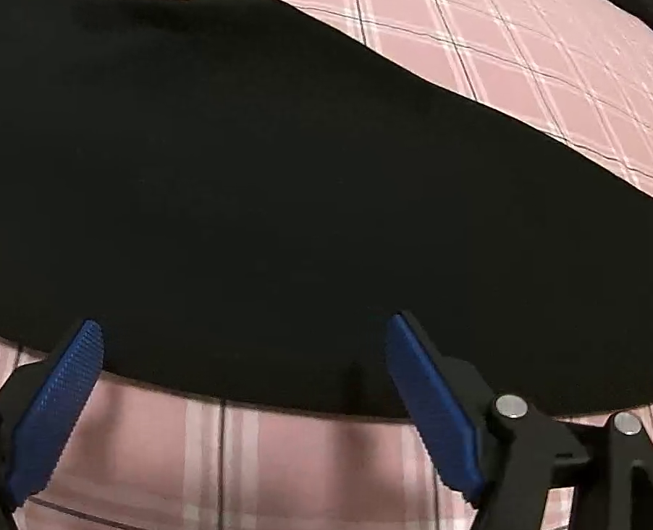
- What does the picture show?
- A gripper with two blue-padded fingers is held over a large piece of black fabric lying on pink plaid cloth.
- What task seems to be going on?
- Handling or folding dark fabric
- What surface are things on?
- A pink plaid cloth, possibly bedding
- I want to know how far the black pants at pixel (187, 176) is from the camera. Report lengths in centimetres.
- 20.6 centimetres
- How far away does pixel (79, 303) sit from the point where this was shot (centimetres)?
- 16.1 centimetres
- Please compute the straight-line distance between pixel (266, 485) and the black pants at pixel (187, 176). Report lengths in centimetres.
- 14.6 centimetres
- Distance, pixel (119, 258) to pixel (190, 309) (centimetres)?
- 3.8 centimetres
